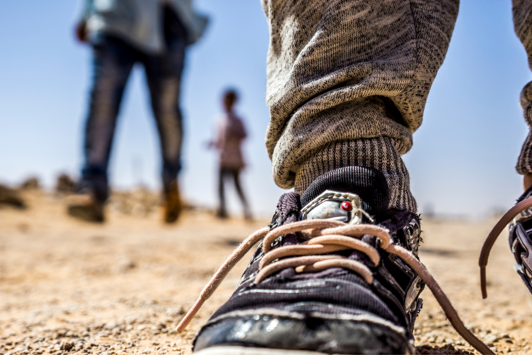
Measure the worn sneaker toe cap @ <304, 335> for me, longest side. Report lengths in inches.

Around 3.6 inches.

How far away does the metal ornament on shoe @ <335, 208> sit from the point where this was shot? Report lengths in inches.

Around 12.0 inches.

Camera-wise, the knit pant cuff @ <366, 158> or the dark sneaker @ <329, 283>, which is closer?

The dark sneaker.

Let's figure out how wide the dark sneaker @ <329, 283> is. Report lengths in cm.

Around 9.0 centimetres.

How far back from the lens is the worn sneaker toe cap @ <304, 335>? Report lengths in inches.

Around 9.4 inches.

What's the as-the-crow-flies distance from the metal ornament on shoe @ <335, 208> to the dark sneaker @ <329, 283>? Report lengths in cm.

Around 5.4 centimetres.

